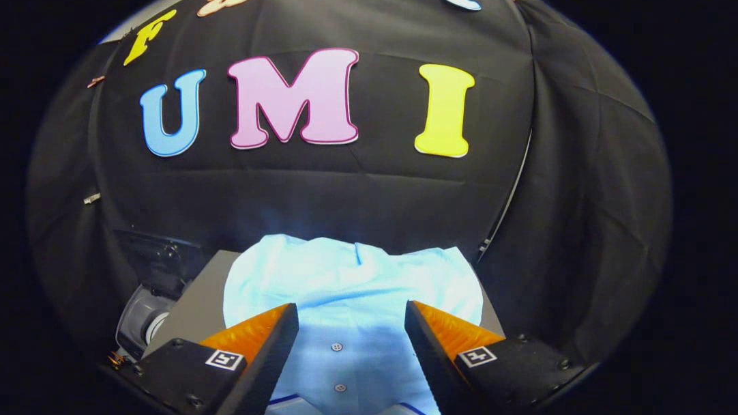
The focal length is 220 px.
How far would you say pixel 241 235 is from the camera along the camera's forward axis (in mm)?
625

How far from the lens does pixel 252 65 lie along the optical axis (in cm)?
40.7

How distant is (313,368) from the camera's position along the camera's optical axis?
0.441 ft

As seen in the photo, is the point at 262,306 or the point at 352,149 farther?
the point at 352,149

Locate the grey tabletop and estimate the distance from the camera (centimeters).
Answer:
[197,306], 18.2 centimeters

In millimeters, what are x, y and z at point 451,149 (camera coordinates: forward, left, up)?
(555, -223, 180)

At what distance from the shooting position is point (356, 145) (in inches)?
21.14

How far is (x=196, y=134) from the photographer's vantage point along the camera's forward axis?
1.552ft

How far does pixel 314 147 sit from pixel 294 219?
0.794ft

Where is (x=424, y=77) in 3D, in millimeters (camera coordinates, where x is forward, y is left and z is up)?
(462, -147, 376)

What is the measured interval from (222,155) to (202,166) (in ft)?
0.280

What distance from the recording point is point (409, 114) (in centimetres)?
50.8

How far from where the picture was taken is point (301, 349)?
14.9cm

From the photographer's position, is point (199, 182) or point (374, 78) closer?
point (374, 78)

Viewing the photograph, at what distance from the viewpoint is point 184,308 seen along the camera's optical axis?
170mm

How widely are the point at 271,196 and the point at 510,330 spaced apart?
945 mm

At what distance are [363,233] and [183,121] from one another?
0.689 m

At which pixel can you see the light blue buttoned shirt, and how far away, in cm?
(347, 292), 20.1 cm

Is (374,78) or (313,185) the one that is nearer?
(374,78)
